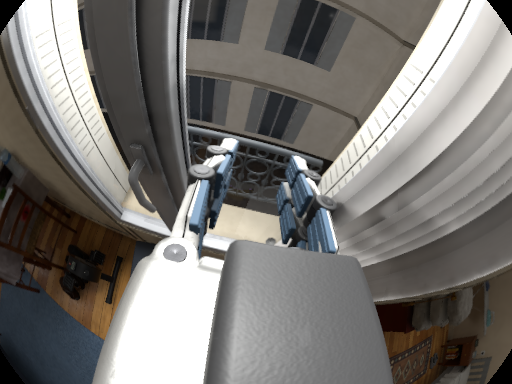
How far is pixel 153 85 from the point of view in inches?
6.03

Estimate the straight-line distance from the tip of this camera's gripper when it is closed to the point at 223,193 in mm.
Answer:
32

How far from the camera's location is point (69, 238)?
40.45 inches

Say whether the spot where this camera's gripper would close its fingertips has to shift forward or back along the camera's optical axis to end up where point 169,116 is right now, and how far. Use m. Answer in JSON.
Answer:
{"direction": "forward", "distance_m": 0.043}

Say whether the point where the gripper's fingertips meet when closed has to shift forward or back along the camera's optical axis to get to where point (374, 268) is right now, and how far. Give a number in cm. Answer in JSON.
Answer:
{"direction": "forward", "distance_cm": 2.1}

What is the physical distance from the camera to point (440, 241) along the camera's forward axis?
95 mm

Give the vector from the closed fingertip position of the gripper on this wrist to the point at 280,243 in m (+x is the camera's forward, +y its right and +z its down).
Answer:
(0.045, 0.025, 0.066)

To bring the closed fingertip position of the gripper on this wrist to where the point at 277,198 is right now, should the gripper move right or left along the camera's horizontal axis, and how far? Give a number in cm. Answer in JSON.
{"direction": "right", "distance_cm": 1.9}

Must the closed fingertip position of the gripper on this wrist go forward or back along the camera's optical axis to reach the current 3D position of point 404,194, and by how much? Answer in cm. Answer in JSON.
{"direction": "back", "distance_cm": 5.1}

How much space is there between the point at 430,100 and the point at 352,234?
0.143 meters

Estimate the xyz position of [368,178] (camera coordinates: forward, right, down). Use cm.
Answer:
(8.3, 6.0, -0.7)

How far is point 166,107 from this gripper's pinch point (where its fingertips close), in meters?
0.144

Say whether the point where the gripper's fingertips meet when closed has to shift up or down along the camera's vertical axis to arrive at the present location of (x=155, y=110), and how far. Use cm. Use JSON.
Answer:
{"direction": "up", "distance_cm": 9.2}

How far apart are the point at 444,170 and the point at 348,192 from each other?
7.1 cm

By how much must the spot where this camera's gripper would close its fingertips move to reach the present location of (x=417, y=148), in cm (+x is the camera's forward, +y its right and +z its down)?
(-9.4, 6.9, -1.1)

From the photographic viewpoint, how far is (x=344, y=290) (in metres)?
0.028

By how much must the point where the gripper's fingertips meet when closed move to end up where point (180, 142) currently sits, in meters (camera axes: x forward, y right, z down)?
(0.102, -0.116, -0.067)

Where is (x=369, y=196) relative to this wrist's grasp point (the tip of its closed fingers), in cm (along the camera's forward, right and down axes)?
(-6.2, 6.2, 1.1)

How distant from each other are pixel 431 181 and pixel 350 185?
0.207 feet

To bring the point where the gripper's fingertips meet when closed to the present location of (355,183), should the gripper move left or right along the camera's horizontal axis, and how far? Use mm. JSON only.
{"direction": "right", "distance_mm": 54}
